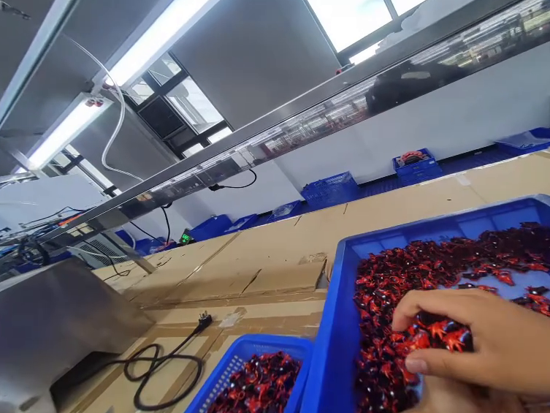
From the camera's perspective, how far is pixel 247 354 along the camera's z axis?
475 mm

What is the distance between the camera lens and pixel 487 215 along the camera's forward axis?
40.5 cm

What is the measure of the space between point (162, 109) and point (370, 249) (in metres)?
3.964

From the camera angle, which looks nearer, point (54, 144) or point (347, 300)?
point (347, 300)

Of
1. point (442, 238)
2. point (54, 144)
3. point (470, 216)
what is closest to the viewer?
point (470, 216)

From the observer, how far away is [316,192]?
3091mm

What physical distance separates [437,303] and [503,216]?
38.9 centimetres

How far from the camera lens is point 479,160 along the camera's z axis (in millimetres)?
2580

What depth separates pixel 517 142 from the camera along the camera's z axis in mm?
2320

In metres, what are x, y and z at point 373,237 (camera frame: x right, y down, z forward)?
(0.243, 0.099, 0.540)

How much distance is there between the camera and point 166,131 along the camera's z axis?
388.6cm

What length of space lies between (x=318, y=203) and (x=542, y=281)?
264.8 centimetres

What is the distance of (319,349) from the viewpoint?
336 millimetres

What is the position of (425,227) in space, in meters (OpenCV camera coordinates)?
(0.335, 0.062, 0.470)

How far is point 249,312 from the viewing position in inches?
27.53

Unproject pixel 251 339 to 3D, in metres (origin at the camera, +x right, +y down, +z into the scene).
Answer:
(-0.041, 0.336, 0.477)

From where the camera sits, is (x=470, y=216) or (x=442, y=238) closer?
(x=470, y=216)

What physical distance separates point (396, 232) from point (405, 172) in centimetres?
217.8

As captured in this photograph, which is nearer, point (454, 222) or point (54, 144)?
point (454, 222)

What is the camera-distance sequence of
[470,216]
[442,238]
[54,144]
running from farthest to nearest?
[54,144] → [442,238] → [470,216]

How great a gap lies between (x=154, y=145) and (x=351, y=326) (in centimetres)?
480.4

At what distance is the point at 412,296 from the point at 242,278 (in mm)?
788

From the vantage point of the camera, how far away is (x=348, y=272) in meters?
0.492
